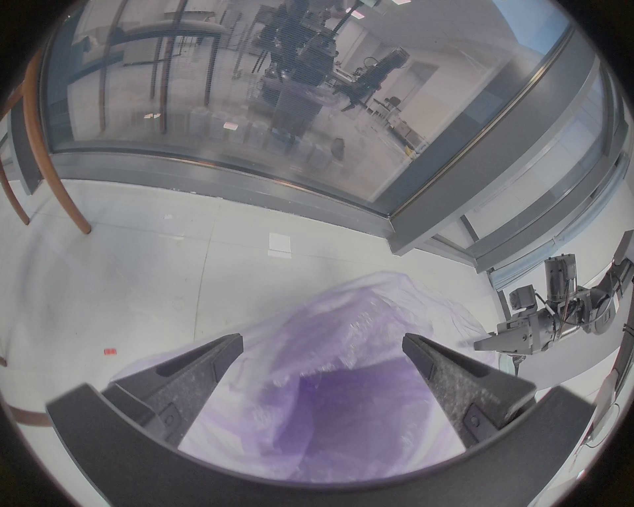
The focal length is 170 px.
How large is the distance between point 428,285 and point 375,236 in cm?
33.9

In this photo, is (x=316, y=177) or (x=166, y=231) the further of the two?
(x=316, y=177)

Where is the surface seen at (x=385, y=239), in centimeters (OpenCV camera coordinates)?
(29.9, -5.8, 70.9)

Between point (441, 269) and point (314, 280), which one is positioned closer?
point (314, 280)

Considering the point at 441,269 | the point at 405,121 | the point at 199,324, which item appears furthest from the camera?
the point at 441,269

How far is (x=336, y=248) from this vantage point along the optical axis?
0.56 m

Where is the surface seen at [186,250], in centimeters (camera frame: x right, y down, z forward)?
(-29.0, -0.7, 32.7)

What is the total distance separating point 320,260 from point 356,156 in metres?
0.34

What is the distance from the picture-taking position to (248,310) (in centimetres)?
33.6

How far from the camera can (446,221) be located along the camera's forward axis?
1.617ft

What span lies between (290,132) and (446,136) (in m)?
0.49

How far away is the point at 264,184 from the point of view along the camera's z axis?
478 mm

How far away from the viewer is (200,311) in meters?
0.29

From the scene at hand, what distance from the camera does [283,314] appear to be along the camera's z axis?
0.37m

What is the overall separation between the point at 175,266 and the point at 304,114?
46.9cm

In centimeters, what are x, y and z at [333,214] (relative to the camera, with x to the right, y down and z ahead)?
(5.7, -12.8, 56.1)

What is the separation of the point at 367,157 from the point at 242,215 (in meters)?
0.41

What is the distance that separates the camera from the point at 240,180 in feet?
1.46

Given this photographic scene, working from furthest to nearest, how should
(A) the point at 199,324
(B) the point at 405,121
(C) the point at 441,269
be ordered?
(C) the point at 441,269
(B) the point at 405,121
(A) the point at 199,324

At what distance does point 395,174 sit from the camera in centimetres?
53.7

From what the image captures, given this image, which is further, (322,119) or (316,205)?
(316,205)

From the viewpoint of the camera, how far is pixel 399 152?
46.4 centimetres

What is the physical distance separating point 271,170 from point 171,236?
33.6cm
